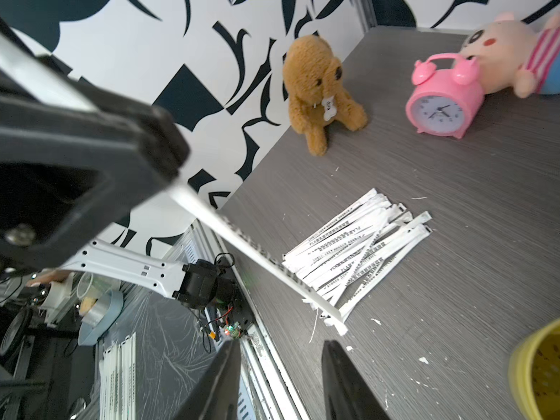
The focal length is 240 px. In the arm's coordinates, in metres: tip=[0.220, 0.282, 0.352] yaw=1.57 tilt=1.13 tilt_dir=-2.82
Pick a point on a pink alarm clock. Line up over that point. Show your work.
Pink alarm clock: pixel (448, 96)
Going straight down, the gripper lands at: (418, 373)
Offset right in the image ≈ 0.146 m
Offset up in the image ≈ 0.333 m
Image right, in the arm's axes = (cos(yaw), sin(yaw)) = (cos(1.57), sin(1.57)) = (0.001, 1.000)
Image up, in the arm's axes = (-sin(yaw), cos(yaw)) = (-1.000, 0.001)
Move = offset right × image right + offset up × image up = 0.146 × (0.001, 1.000) + 0.333 × (-1.000, 0.001) = (-0.333, 0.146) m
New position = tip + move = (0.220, 0.282) + (-0.333, 0.146) = (-0.113, 0.428) m
Distance to move = √((-0.333)² + 0.146²) = 0.364 m
Lined up already (within 0.02 m)? 0.364 ≥ 0.02, so no
